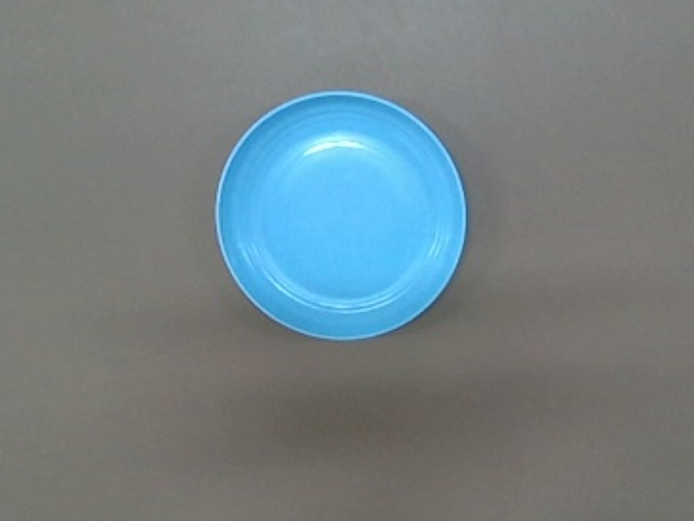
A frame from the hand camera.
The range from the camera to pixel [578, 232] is 23.5 inches.
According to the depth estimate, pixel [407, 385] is 24.9 inches from the camera.
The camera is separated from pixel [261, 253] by 23.9 inches.
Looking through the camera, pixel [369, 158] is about 23.3 inches away.
